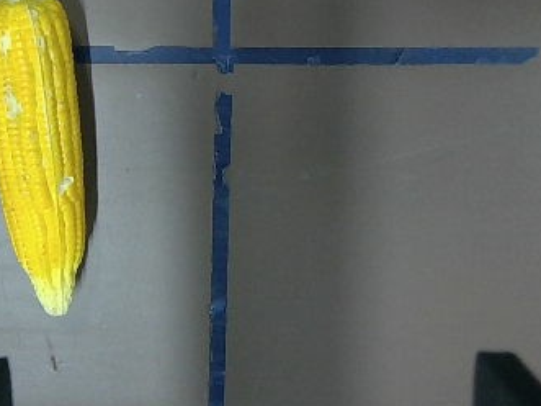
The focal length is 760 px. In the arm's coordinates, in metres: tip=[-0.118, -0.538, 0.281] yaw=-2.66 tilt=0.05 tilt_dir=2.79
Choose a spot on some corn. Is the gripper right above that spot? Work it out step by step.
Corn: pixel (22, 40)
Where the gripper would land: (185, 125)
Error right in the image ≈ -0.084 m
Error up in the image ≈ 0.055 m
Image right, in the arm's axes = (cos(yaw), sin(yaw)) = (cos(-2.66), sin(-2.66)) = (-0.886, -0.463)
Image up, in the arm's axes = (-sin(yaw), cos(yaw)) = (0.463, -0.886)
Move = error right × image right + error up × image up = -0.084 × (-0.886, -0.463) + 0.055 × (0.463, -0.886) = (0.100, -0.010) m
Goal = tip + move = (-0.118, -0.538) + (0.100, -0.010) = (-0.018, -0.548) m
Length of the move = √(0.100² + (-0.010)²) = 0.100 m
Lined up (within 0.02 m)? 0.100 ≥ 0.02, so no
